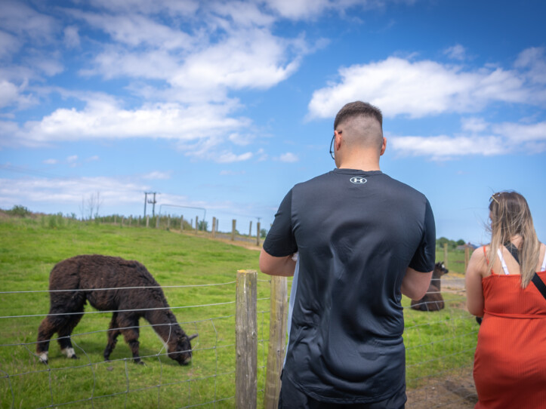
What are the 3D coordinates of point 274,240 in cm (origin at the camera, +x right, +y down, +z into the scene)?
(1, 18, 201)

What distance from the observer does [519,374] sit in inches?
105

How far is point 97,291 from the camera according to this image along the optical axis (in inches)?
270

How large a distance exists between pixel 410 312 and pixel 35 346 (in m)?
9.46

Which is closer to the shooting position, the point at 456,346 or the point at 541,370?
the point at 541,370

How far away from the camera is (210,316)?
10.0 meters

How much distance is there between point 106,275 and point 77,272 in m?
0.49

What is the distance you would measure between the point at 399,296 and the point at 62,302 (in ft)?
21.2

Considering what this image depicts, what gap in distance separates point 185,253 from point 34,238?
6.90m

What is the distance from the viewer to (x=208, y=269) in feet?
55.1

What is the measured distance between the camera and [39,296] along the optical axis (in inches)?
437

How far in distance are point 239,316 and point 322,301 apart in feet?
7.21

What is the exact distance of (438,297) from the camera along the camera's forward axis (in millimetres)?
12610

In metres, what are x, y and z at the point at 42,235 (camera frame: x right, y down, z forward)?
(-11.03, 1.50, 19.54)

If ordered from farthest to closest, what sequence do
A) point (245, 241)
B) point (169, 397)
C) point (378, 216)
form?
point (245, 241) > point (169, 397) > point (378, 216)

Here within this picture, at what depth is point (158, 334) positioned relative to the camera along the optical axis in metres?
7.01

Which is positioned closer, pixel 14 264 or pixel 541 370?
pixel 541 370

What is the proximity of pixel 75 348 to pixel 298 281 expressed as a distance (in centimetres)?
674

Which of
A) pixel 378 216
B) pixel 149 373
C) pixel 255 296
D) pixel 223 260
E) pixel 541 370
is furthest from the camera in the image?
pixel 223 260

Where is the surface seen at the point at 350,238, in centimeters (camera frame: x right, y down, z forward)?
(34, 15, 180)

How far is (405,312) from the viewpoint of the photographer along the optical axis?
11.8m

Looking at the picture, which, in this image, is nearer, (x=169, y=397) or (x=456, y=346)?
(x=169, y=397)

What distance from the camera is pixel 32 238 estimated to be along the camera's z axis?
18603 mm
